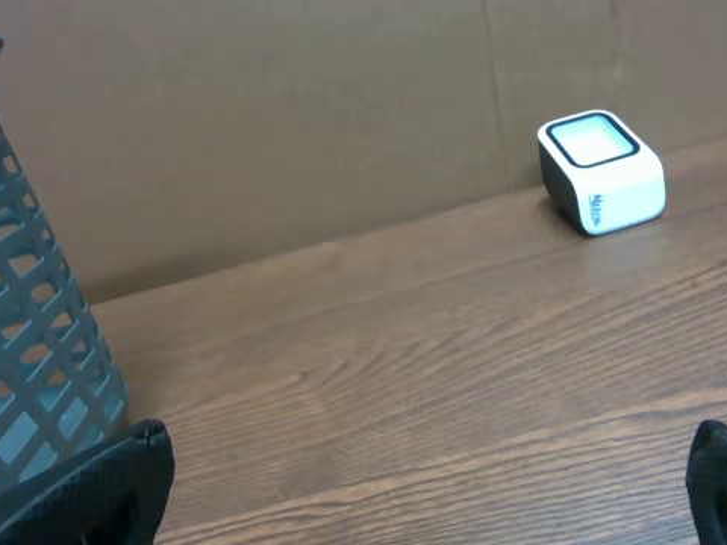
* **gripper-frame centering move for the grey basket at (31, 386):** Left 0.206 m / down 0.095 m
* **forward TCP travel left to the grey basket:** 0.133 m
